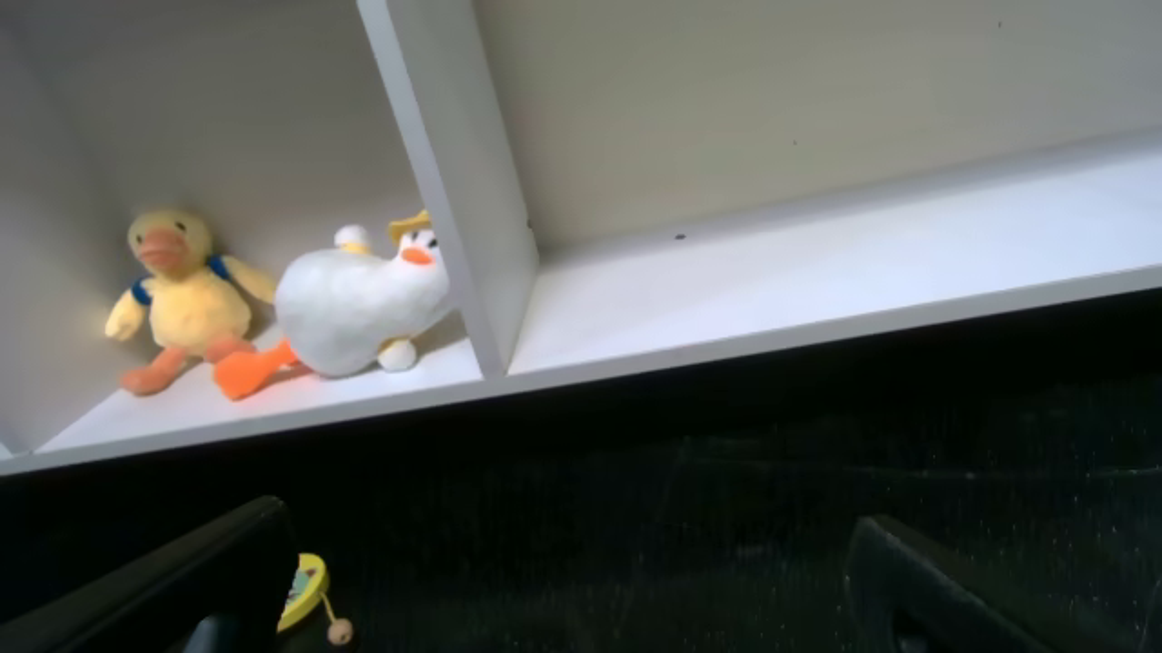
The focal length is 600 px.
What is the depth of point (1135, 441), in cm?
30.1
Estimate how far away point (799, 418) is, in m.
0.367
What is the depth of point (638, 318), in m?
0.348
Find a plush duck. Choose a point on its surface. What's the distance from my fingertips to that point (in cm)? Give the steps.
Where the fingertips would meet: pixel (579, 514), depth ≈ 9.9 cm
Plush duck: pixel (187, 296), depth ≈ 42.0 cm
Forward = object depth - fingertip depth = 42.0 - 9.9 = 32.1 cm
Right of the fingertips ≈ -27.7 cm
Down from the fingertips ≈ -5.6 cm
Distance = √(forward² + right² + down²) = √(32.1² + (-27.7)² + (-5.6)²) = 42.8 cm
